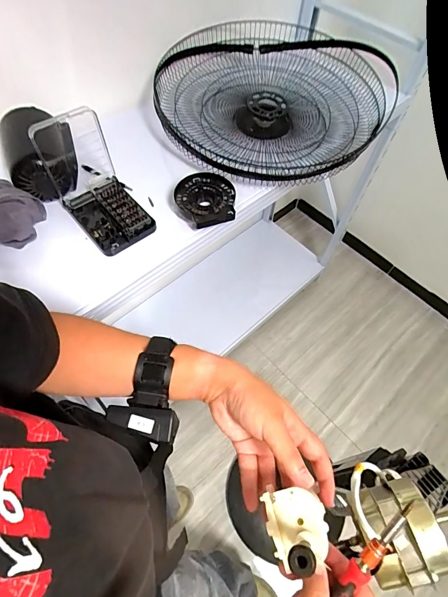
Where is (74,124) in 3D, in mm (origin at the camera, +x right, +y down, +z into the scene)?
(-264, -307, 597)

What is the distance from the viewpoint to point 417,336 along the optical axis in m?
1.597

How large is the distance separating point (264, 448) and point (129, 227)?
45.3cm

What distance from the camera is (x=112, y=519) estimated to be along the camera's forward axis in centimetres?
30.4

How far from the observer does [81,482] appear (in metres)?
0.290

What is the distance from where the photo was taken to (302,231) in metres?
1.979

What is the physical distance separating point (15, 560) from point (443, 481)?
44.3cm

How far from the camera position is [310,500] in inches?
11.75

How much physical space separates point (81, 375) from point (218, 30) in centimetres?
101.4

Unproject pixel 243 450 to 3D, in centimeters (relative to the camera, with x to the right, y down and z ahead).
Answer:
(2.1, 16.2, 36.1)

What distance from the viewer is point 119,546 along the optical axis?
29.8cm

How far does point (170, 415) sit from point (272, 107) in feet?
2.588

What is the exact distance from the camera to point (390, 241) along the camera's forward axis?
1767 millimetres

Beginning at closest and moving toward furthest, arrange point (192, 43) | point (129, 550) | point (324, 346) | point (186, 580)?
point (129, 550) < point (186, 580) < point (192, 43) < point (324, 346)

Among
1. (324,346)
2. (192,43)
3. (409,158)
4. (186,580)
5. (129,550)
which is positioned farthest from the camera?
(324,346)

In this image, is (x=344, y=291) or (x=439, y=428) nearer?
(x=439, y=428)

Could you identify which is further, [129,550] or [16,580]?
[129,550]

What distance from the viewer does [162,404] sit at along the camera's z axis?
1.139 ft

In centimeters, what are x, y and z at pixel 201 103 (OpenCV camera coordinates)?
(-5.8, -49.7, 86.3)

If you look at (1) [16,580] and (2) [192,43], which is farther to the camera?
(2) [192,43]

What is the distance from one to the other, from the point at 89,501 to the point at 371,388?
139.9 centimetres

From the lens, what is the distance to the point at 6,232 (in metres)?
0.563

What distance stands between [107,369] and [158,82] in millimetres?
773
